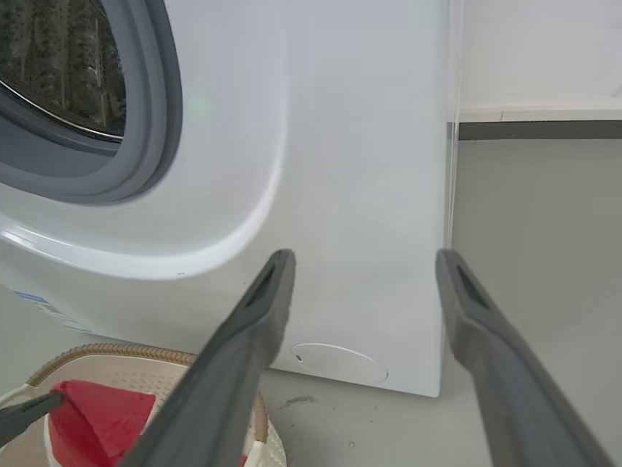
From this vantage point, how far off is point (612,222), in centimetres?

Roughly 53.0 cm.

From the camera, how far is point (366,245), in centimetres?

Its depth is about 23.1 cm.

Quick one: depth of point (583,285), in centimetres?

Estimated at 47.7 cm.

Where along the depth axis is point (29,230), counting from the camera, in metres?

Roughly 0.413 m.

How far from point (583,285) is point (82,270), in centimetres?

About 65.1 cm.

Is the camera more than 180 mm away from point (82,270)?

Yes

